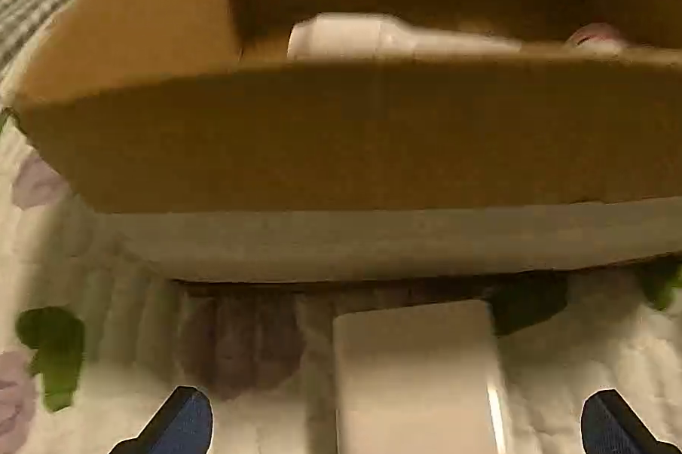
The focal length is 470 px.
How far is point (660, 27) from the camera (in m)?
0.167
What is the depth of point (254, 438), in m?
0.134
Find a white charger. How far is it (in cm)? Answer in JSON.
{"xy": [420, 394], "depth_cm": 12.9}
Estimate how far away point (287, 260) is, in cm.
13.2
